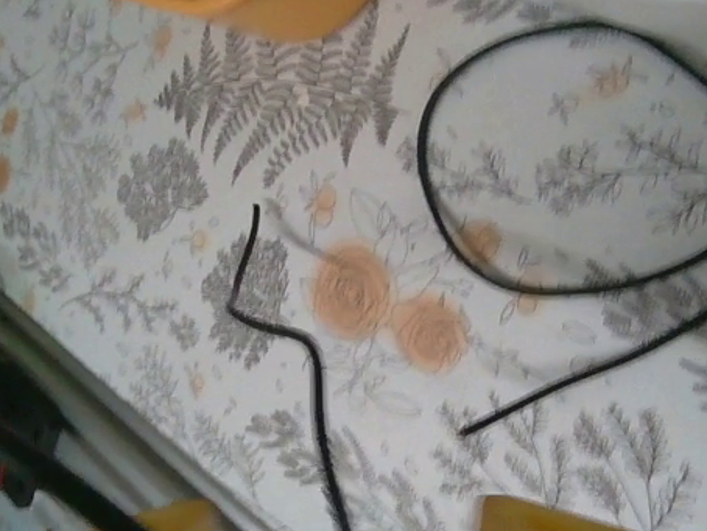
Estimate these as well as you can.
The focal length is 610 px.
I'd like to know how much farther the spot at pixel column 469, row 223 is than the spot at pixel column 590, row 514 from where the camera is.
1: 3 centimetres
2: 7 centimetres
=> 1
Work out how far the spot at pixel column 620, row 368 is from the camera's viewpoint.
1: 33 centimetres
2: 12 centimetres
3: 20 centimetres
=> 3
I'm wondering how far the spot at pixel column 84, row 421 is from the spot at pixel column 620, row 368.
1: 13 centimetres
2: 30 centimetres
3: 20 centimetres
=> 2
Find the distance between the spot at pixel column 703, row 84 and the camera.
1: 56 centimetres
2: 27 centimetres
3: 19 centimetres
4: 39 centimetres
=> 3
